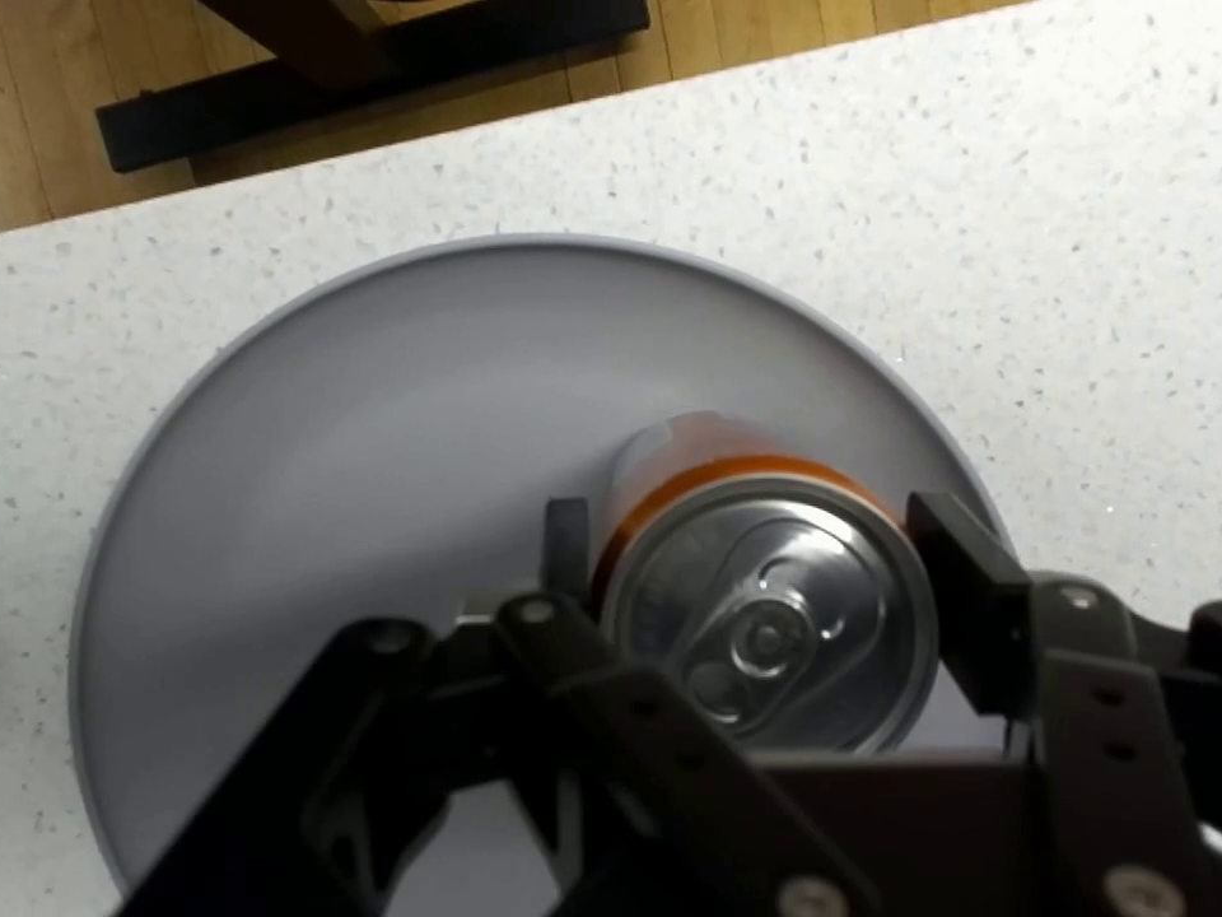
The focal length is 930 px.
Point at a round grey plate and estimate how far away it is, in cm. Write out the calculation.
Pixel: (427, 403)
Endpoints: (73, 650), (835, 327)
Apparent size = sqrt((835 - 73)^2 + (650 - 327)^2) = 828 px
Actual size ≈ 22.4 cm
Distance = focal length * actual size / apparent size = 930 * 22.4 / 828 = 25.2 cm
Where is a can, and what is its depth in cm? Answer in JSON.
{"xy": [760, 577], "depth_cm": 15.4}
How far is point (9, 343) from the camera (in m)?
0.262
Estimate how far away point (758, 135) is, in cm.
24.3
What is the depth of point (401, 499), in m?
0.260
